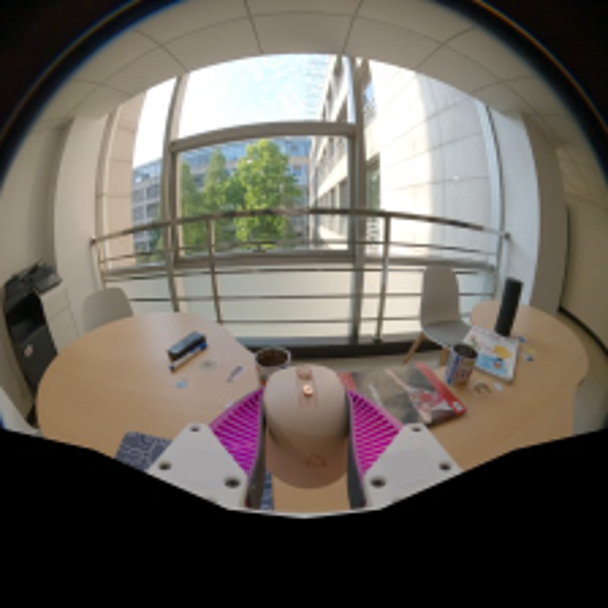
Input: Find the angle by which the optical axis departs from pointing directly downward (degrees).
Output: 68
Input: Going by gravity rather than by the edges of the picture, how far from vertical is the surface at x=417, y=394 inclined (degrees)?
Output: 89
